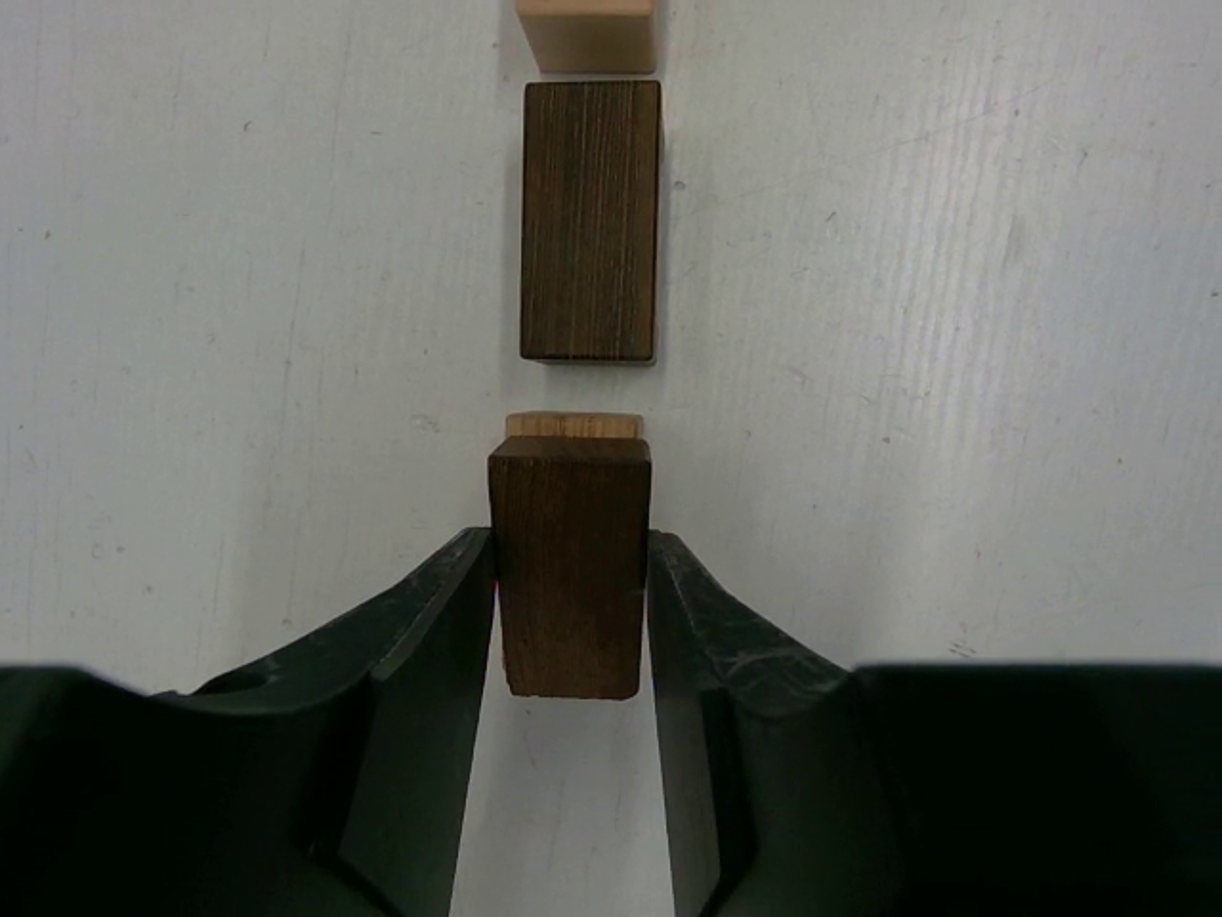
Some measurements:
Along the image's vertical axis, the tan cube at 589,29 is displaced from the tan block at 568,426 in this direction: up.
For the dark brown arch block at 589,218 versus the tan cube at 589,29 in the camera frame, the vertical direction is down.
